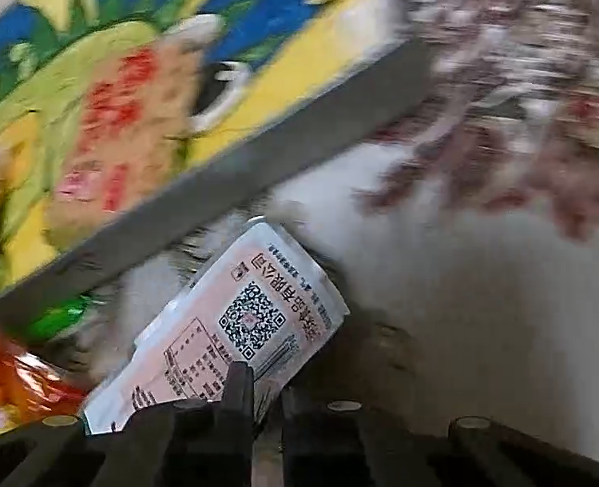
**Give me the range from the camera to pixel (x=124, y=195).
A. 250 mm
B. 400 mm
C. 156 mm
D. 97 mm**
A.

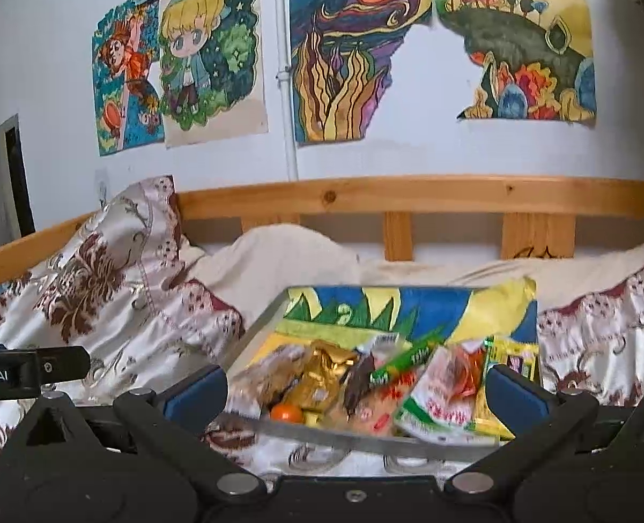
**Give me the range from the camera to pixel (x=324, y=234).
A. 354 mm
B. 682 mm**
B.

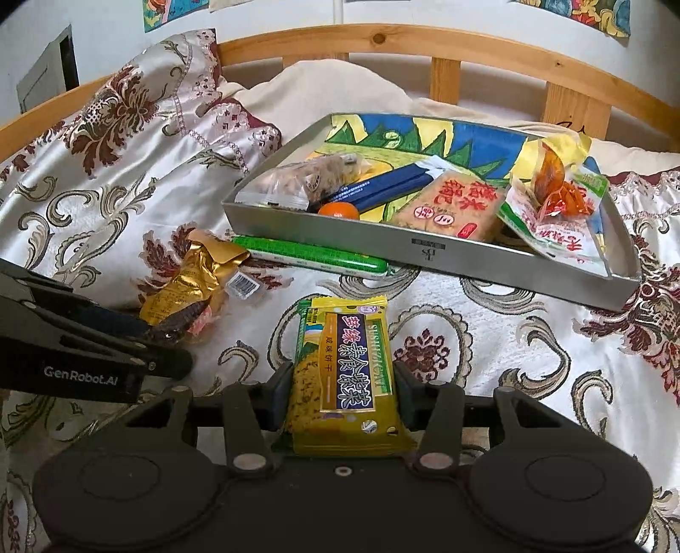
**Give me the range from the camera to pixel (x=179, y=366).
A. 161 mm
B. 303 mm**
A.

